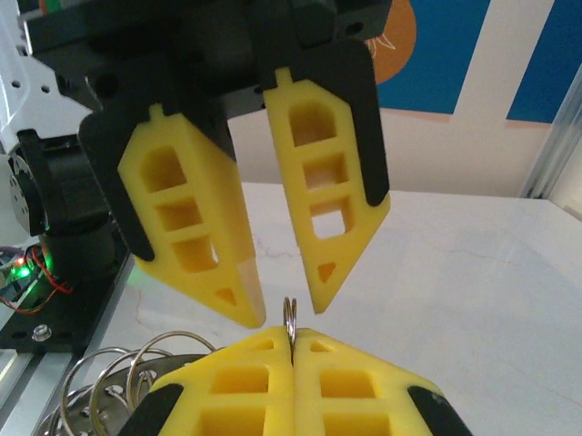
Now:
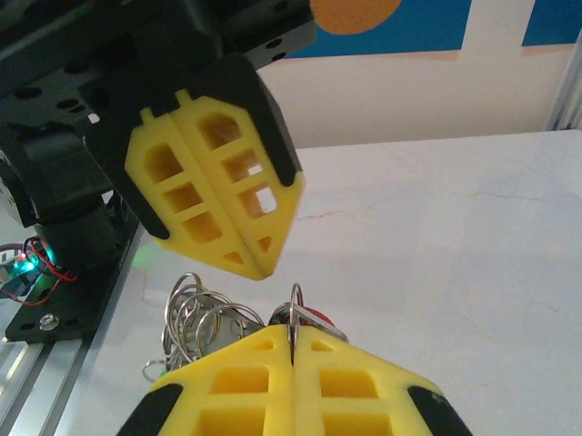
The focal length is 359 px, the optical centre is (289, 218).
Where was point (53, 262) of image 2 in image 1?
[50, 272]
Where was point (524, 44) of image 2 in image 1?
[508, 118]
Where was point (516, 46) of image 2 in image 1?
[502, 118]
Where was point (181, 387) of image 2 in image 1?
on the gripper
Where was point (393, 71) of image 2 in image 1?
[390, 124]
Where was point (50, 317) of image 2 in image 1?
[44, 328]
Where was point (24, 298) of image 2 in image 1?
[16, 305]
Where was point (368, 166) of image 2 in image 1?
hidden
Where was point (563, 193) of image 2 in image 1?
[531, 259]
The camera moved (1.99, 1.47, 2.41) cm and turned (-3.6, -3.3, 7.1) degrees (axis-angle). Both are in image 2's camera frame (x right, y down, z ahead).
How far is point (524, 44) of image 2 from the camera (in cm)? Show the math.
In image 1: (508, 118)
Lens distortion: small
Corrected for the turn = (508, 118) rotated by (3.6, 3.3, -7.1) degrees = (526, 59)
Shift in y = 59 - 44 = 15 px
Pixels from centre = 59 - 218 = -159 px
Depth = (focal length * move down - pixels from centre * move ahead) / shift = (359 * 1.47 - (-159) * 2.41) / 15 = (527.73 - (-383.19)) / 15 = 910.92 / 15 = 60.7 cm
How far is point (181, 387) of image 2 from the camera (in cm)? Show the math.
In image 1: it moves with the camera, so can't triangulate
Depth by eye: about 6.3 cm
